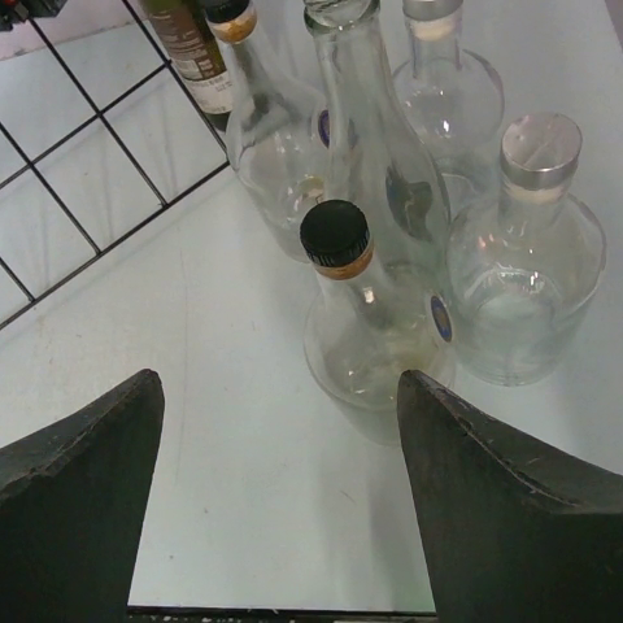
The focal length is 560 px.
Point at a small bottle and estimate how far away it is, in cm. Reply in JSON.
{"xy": [379, 321], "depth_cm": 28.2}
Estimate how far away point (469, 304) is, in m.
0.336
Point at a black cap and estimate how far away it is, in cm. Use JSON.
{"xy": [334, 230], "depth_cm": 22.8}
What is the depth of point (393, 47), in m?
0.603
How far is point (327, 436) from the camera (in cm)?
45.3
